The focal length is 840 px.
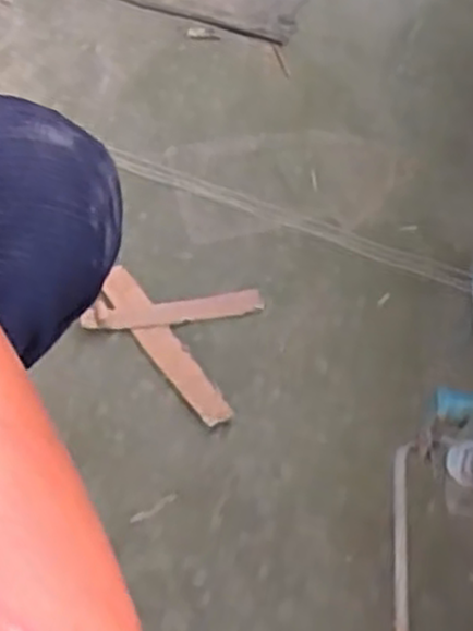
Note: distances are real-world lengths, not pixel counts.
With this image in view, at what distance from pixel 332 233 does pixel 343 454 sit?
0.250 meters

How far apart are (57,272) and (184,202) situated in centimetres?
55.5

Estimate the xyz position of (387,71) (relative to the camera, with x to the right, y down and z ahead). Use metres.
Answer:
(0.193, -0.313, 1.076)

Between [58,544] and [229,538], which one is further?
[229,538]

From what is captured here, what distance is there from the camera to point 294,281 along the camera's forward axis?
0.898m

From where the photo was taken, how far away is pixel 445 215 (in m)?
0.952

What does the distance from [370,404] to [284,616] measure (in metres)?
0.201

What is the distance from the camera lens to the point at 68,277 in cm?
41.5

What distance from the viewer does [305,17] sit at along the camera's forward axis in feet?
3.651

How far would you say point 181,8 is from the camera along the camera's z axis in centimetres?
112.8

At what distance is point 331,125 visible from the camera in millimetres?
1042

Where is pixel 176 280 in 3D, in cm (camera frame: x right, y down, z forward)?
(-6.4, -3.8, 88.5)

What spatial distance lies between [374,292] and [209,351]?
18.2 cm

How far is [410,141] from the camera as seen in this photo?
3.347 ft

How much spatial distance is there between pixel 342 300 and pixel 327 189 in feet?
0.502

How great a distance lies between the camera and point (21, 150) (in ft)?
1.296

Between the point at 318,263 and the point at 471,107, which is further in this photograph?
the point at 471,107

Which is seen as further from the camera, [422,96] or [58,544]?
[422,96]

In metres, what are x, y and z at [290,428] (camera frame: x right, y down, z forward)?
(0.047, 0.102, 0.825)

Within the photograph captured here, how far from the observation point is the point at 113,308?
33.62 inches

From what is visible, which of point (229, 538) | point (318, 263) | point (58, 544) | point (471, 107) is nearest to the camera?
point (58, 544)

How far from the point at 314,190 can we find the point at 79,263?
1.942 feet

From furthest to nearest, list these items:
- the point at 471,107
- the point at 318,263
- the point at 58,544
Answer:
1. the point at 471,107
2. the point at 318,263
3. the point at 58,544
